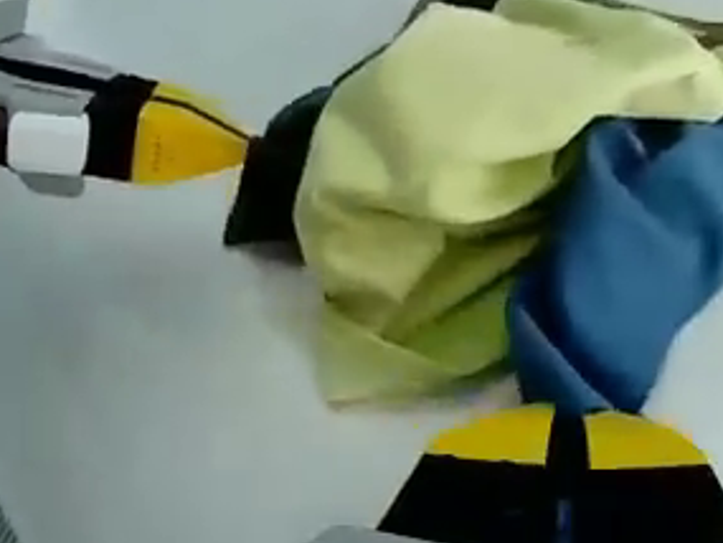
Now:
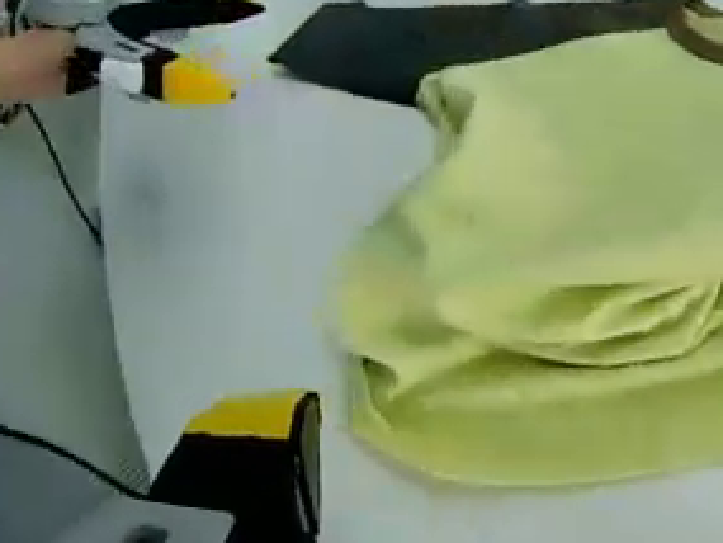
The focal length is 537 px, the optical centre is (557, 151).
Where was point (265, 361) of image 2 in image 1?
[189, 451]
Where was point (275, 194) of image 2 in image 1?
[153, 233]
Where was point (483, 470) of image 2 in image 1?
hidden
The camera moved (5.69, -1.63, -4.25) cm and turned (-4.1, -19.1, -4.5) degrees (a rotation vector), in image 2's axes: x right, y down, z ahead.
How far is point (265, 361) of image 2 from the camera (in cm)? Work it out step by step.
Match in image 1: (189, 451)
Lens distortion: too large to triangulate
Depth ≈ 21.6 cm
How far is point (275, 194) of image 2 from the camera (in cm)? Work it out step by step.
Match in image 1: (153, 233)
Lens distortion: too large to triangulate
Depth ≈ 30.6 cm
